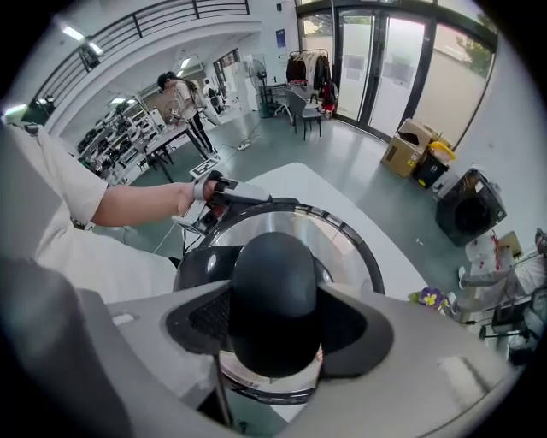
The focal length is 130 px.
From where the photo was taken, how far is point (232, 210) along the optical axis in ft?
0.69

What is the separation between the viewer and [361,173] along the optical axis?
5.085ft

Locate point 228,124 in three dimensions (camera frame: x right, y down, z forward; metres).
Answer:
(-1.230, -2.716, 3.077)

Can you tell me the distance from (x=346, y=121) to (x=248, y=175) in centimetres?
263.1

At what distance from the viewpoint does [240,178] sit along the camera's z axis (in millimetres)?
1796

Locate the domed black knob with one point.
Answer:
(274, 281)

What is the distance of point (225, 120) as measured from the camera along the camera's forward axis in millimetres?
3371

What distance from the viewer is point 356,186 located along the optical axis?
4.758ft

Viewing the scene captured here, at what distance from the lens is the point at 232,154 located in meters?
2.17

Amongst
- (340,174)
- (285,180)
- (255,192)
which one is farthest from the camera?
(340,174)

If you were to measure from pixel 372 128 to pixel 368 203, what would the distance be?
2006mm

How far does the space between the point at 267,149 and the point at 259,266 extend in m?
2.36

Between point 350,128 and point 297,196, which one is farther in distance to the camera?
point 350,128

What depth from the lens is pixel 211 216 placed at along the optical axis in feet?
0.67

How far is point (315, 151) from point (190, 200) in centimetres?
214.9

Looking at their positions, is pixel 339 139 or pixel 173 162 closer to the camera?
pixel 339 139

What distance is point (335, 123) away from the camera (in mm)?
2342

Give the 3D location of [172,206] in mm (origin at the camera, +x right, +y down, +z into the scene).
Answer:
(-202, -28, 224)
